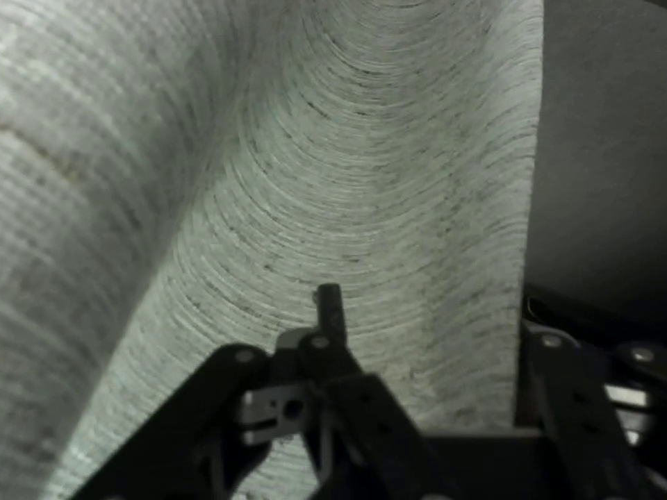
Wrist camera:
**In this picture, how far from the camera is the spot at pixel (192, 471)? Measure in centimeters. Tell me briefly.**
I'd estimate 8.5 cm.

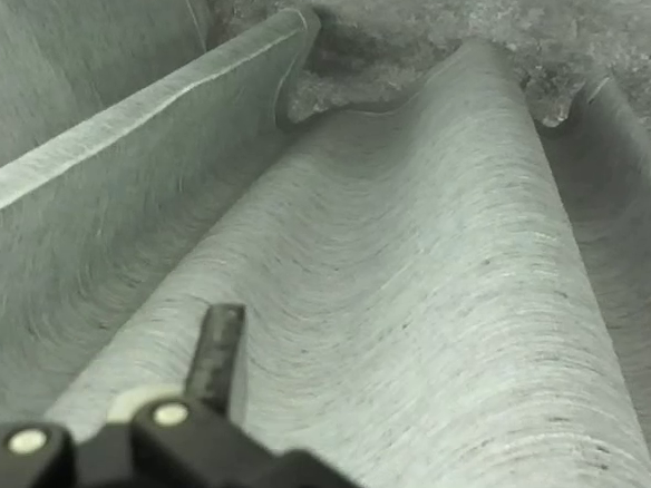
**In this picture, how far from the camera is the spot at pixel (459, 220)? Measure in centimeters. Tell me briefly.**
I'd estimate 55.6 cm.

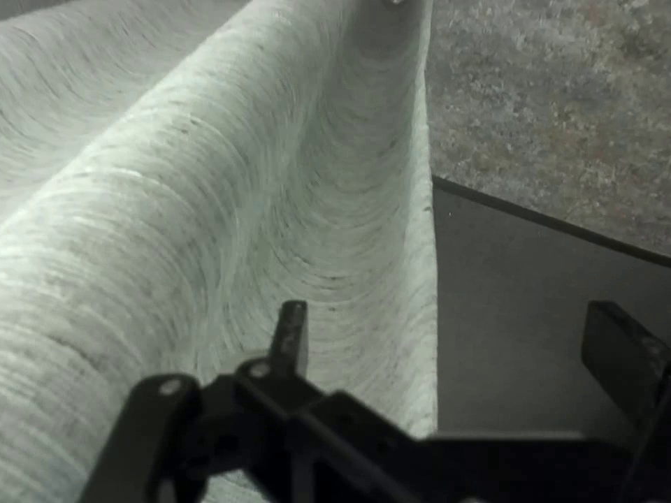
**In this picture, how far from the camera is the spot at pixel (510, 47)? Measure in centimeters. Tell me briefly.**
I'd estimate 128.9 cm.

